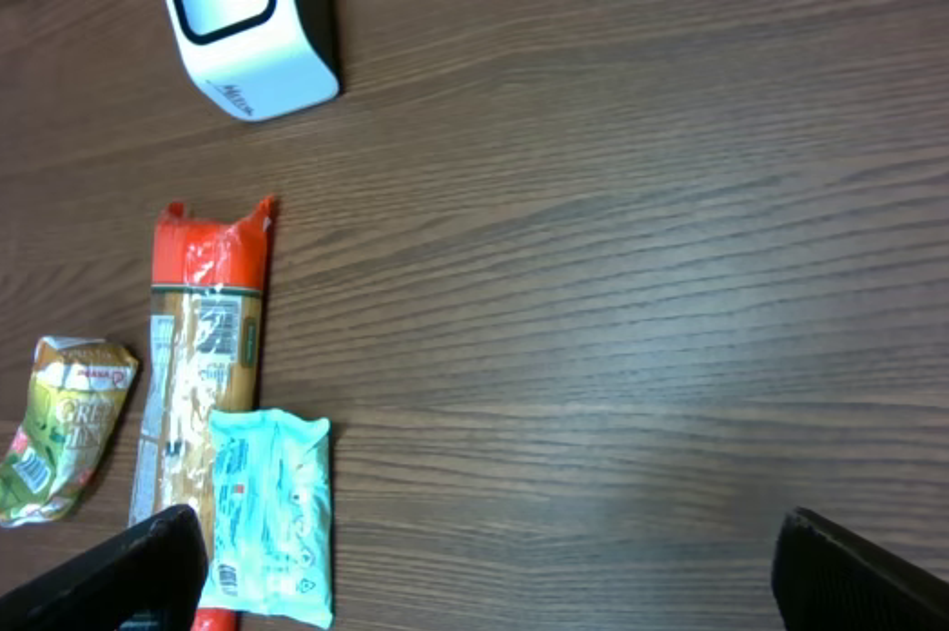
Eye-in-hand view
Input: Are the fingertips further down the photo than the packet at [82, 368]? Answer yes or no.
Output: Yes.
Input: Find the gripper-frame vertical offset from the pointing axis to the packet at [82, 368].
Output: Down by 12.4 cm.
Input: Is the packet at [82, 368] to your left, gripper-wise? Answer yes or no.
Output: yes
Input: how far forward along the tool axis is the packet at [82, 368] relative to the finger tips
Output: About 27.9 cm.
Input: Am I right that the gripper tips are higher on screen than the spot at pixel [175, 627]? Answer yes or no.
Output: Yes.
